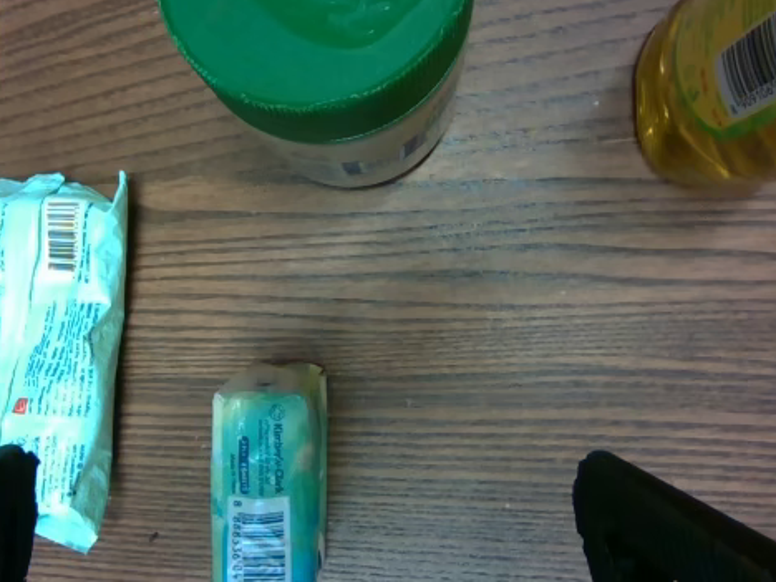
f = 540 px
Hit the yellow bottle at (745, 68) sideways toward the farthest side edge of the frame. Which way is that, right or left?
1) left
2) right
1)
Pushing it toward the image centre, which direction does the yellow bottle at (745, 68) go: left or right?
1) right
2) left
2)
